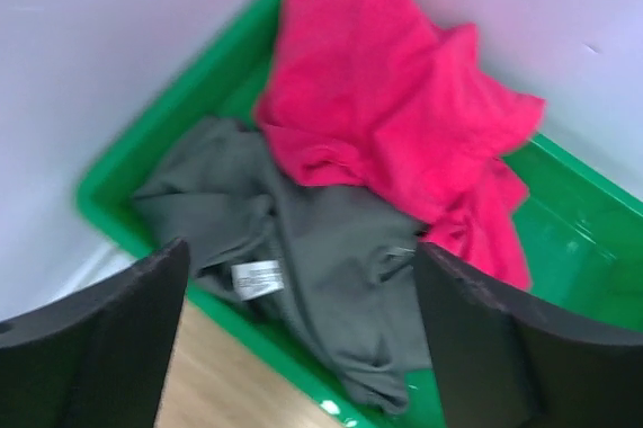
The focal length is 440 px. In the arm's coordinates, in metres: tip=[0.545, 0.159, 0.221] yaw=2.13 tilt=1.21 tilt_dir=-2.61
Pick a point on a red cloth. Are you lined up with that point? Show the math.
Red cloth: pixel (380, 101)
Spot straight below the gripper: (289, 298)
Error right in the picture ≈ 0.060 m
Error up in the picture ≈ 0.130 m
Picture right, in the arm's axes = (cos(yaw), sin(yaw)) = (cos(2.13), sin(2.13)) = (-0.531, 0.848)
Picture up, in the arm's axes = (-sin(yaw), cos(yaw)) = (-0.848, -0.531)
Move = error right × picture right + error up × picture up = 0.060 × (-0.531, 0.848) + 0.130 × (-0.848, -0.531) = (-0.142, -0.018) m
Goal = tip + move = (0.545, 0.159) + (-0.142, -0.018) = (0.403, 0.141) m
Length of the move = √((-0.142)² + (-0.018)²) = 0.143 m
Lined up (within 0.02 m)? 0.143 ≥ 0.02, so no
